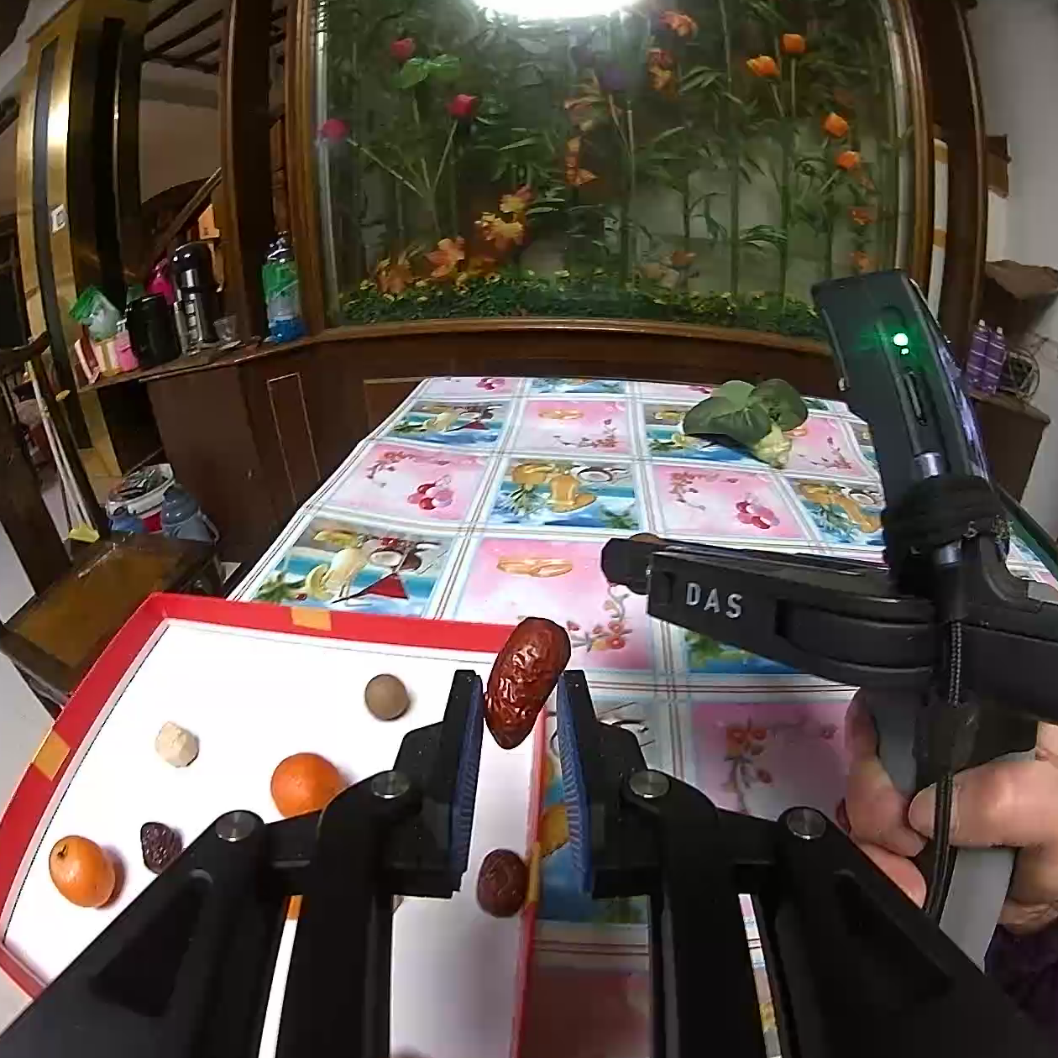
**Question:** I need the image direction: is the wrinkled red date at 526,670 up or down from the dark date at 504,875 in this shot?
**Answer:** up

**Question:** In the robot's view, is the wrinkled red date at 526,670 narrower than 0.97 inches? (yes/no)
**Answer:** yes

